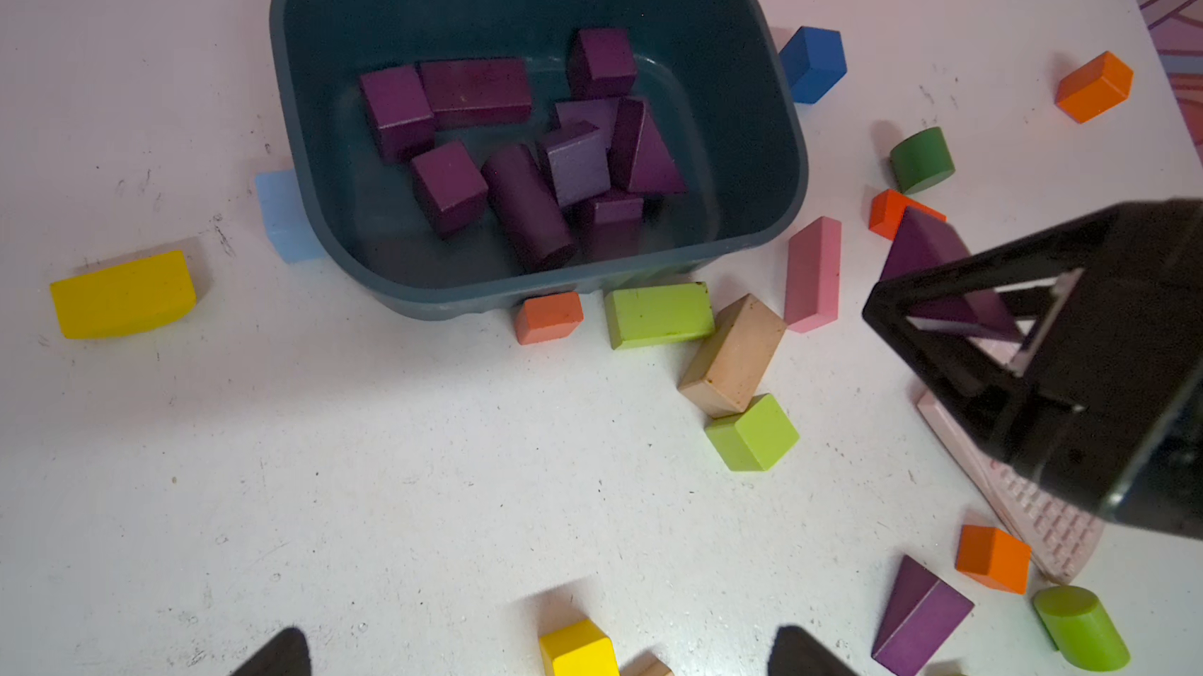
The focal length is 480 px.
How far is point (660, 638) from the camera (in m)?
0.252
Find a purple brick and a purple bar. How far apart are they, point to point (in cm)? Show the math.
Purple brick: pixel (392, 90), depth ≈ 23.5 cm
Purple bar: pixel (519, 196), depth ≈ 24.5 cm
Difference across the image ≈ 7.7 cm
Depth difference = 24.5 - 23.5 = 1.0 cm
Distance = √(difference across the image² + depth difference²) = √(7.7² + 1.0²) = 7.8 cm
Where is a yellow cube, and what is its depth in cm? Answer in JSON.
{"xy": [581, 670], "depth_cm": 21.3}
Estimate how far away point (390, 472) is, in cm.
23.6
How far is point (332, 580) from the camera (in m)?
0.223
